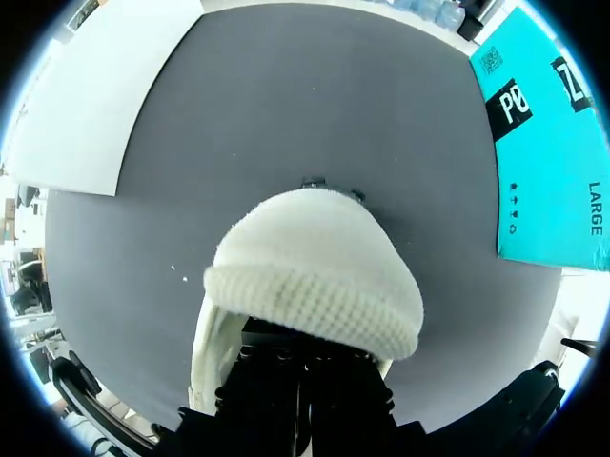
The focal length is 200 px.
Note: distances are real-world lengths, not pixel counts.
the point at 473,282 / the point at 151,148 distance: 337 mm
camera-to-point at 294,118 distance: 142 mm
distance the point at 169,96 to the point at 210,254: 174 mm
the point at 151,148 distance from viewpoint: 143 mm
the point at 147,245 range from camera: 140 mm
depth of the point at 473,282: 139 mm
